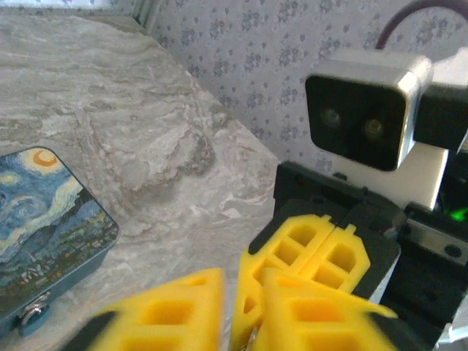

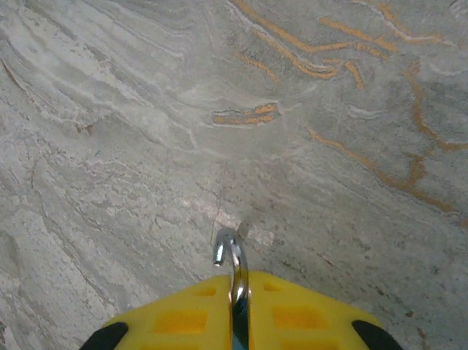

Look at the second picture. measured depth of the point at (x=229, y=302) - 74 millimetres
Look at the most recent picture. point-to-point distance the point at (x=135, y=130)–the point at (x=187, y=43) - 41 millimetres
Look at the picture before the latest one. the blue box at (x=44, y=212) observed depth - 256 millimetres
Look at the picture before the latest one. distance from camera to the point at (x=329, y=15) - 552 millimetres
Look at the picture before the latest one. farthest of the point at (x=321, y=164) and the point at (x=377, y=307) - the point at (x=321, y=164)
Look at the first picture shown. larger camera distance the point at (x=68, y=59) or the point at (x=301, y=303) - the point at (x=68, y=59)
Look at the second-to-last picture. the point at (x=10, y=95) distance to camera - 391 millimetres
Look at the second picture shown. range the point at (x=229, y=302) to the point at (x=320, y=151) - 50 millimetres
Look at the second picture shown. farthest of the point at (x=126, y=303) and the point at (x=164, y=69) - the point at (x=126, y=303)
